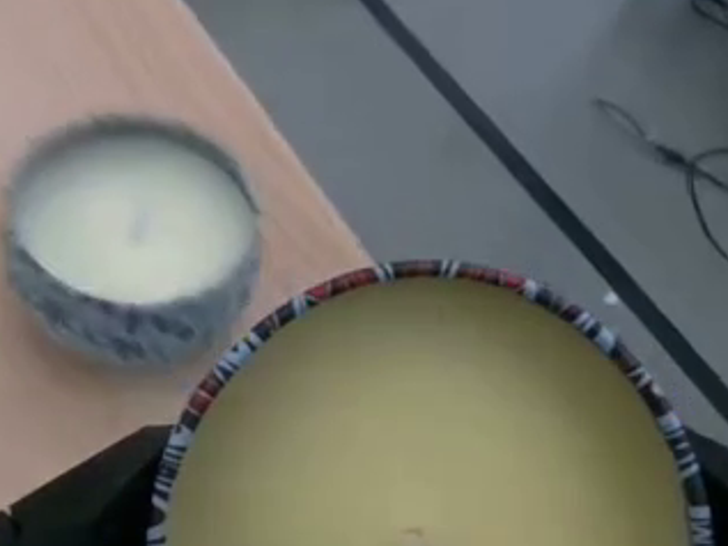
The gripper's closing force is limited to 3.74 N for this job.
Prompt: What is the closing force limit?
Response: The closing force limit is 3.74 N.

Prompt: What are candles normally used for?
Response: Giving light or scent when burned

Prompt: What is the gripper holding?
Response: It appears to be holding a round, pale yellow candle in a container with a patterned rim.

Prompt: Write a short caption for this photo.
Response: Two round candles in patterned containers are seen from above, one over the edge of a wooden table.

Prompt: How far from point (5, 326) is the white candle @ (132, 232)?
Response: 0.05 meters.

